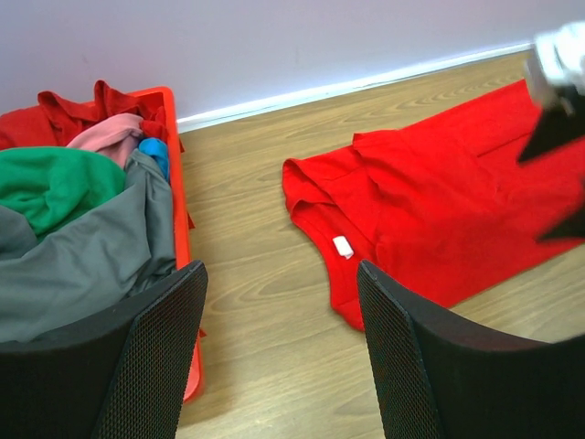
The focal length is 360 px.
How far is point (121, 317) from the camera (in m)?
0.088
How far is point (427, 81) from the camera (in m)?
0.621
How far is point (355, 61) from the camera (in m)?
0.605
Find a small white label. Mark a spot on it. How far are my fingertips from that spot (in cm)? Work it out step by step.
Where the fingertips would meet: at (279, 269), depth ≈ 14.9 cm
Small white label: at (344, 249), depth ≈ 43.3 cm
Forward = object depth - fingertip depth = 43.3 - 14.9 = 28.4 cm
Right of the fingertips ≈ 6.6 cm
Down from the fingertips ≈ 1.2 cm
Straight-line distance = sqrt(forward^2 + right^2 + down^2) = sqrt(28.4^2 + 6.6^2 + 1.2^2) = 29.2 cm
